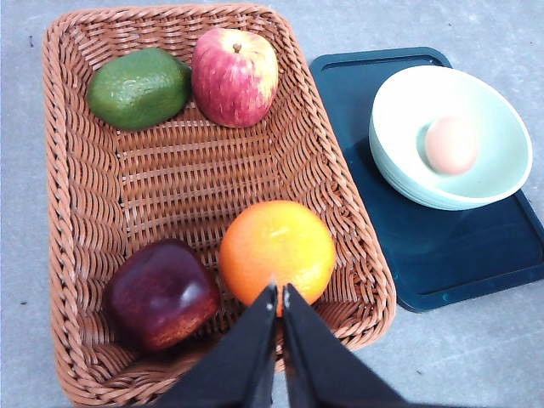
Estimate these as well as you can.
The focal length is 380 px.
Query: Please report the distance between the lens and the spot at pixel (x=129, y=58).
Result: 29.4 cm.
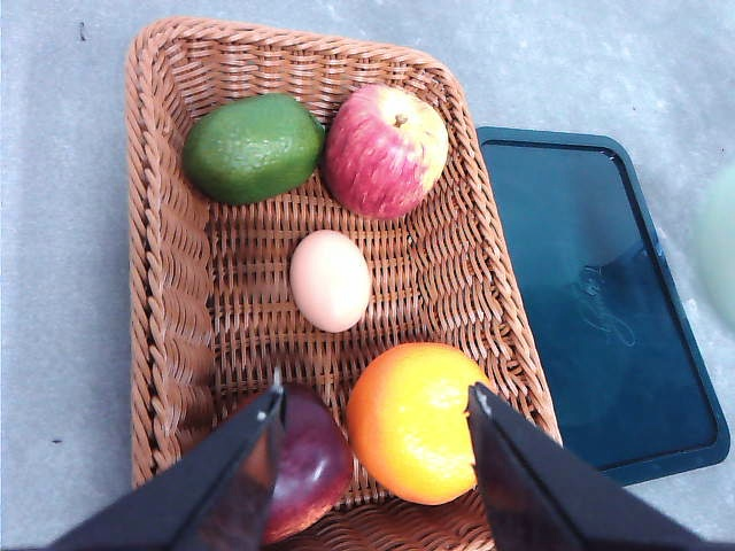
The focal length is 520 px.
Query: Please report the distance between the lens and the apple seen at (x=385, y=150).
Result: 28.3 cm.
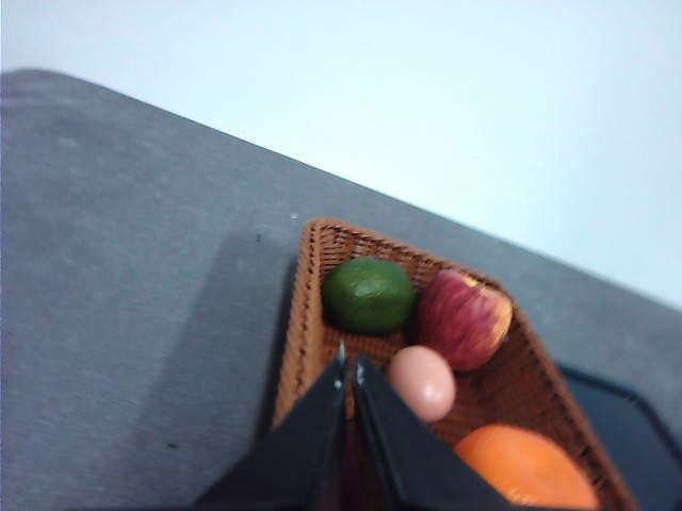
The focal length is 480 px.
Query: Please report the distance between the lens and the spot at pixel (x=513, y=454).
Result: 24.3 cm.
